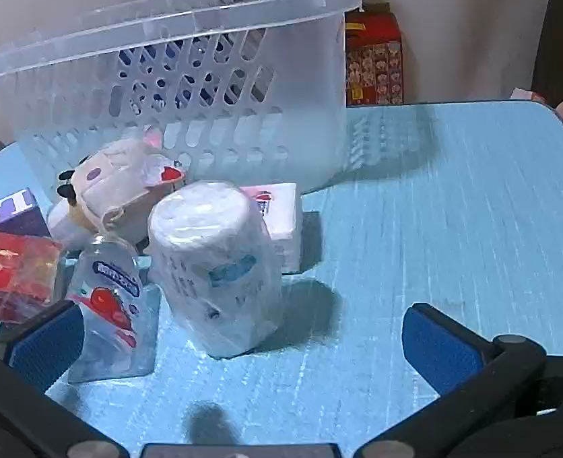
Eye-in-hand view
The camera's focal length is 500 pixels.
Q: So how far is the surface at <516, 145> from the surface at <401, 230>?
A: 13.9 centimeters.
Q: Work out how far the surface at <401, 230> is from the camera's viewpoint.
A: 28.0 centimeters.
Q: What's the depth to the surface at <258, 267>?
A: 19.4 centimeters.
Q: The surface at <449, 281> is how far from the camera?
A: 23.7 centimeters.
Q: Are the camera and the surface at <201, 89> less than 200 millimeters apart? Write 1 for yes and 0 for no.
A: 0
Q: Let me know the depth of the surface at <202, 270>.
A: 18.2 centimeters.
